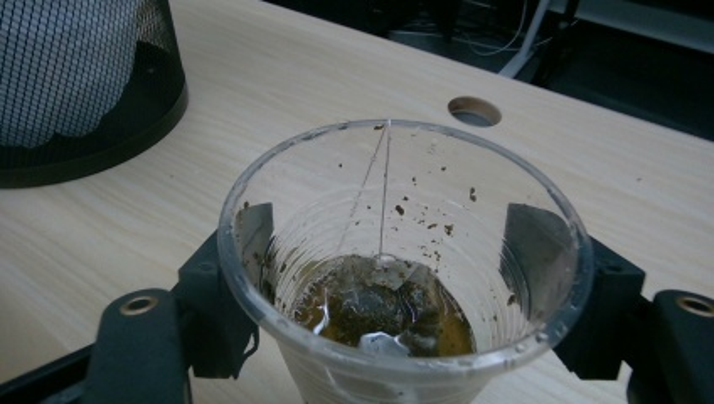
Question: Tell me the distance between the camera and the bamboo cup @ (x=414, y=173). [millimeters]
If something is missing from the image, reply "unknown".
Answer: unknown

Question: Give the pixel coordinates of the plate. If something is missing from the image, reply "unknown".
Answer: unknown

